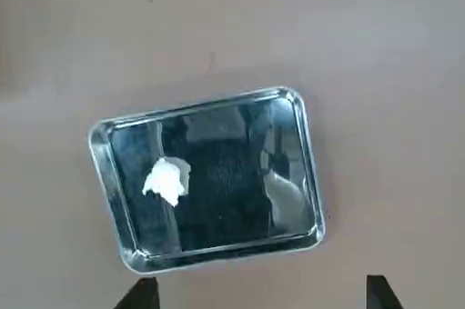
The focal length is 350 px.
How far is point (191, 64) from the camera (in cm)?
42.0
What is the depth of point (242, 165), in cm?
43.5
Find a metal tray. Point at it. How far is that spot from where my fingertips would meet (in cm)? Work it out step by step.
Where the fingertips would meet: at (265, 278), depth ≈ 15.6 cm
Metal tray: at (252, 201), depth ≈ 44.4 cm
Ahead = object depth - fingertip depth = 44.4 - 15.6 = 28.8 cm
Right of the fingertips ≈ -3.2 cm
Down from the fingertips ≈ 0.3 cm
Straight-line distance = √(ahead² + right² + down²) = √(28.8² + (-3.2)² + 0.3²) = 29.0 cm
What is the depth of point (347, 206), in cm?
44.6
